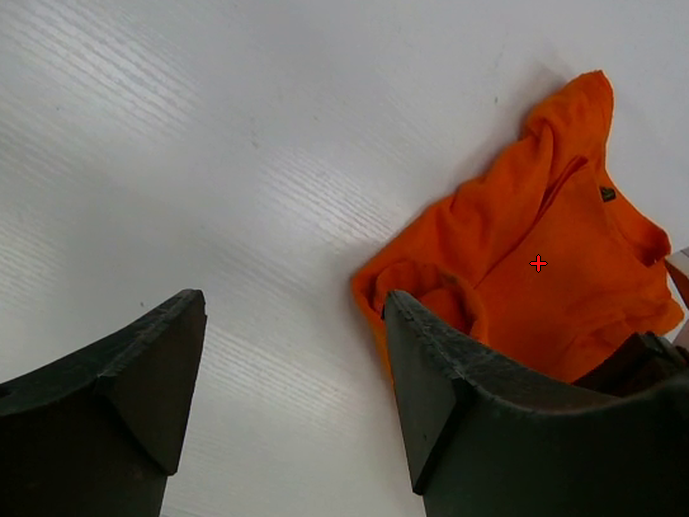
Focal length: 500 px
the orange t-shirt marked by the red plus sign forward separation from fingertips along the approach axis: 13.3 cm
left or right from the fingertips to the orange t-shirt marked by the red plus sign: Right
